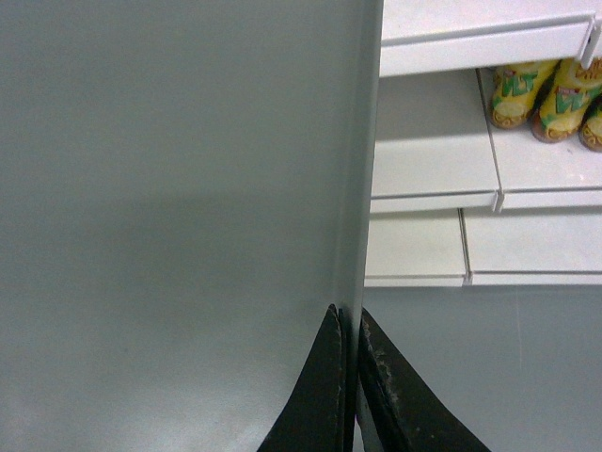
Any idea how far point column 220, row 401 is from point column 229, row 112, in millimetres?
96 millimetres.

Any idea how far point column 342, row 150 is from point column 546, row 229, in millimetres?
826 millimetres.

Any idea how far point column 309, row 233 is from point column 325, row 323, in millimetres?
36 millimetres.

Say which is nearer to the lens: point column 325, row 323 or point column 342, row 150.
Point column 325, row 323.

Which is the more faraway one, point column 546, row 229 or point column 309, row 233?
Point column 546, row 229.

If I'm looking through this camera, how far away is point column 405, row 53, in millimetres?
349 millimetres.

